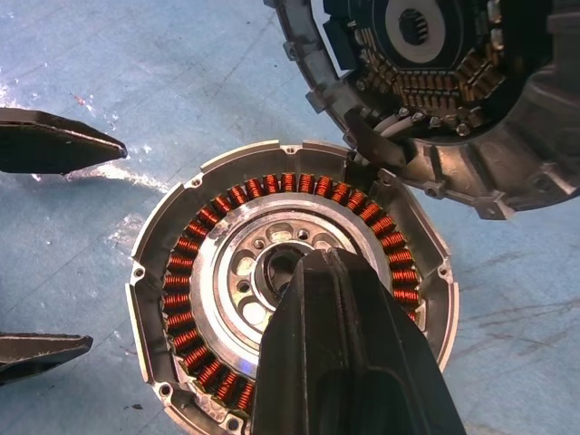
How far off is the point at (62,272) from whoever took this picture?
The point at (62,272) sits about 5.7 inches away.
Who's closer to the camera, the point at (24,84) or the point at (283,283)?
The point at (283,283), by the look of it.
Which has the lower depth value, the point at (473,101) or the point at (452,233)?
Pretty sure it's the point at (473,101).
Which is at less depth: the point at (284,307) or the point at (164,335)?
The point at (284,307).
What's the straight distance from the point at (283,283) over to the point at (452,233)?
Just about 3.0 inches.
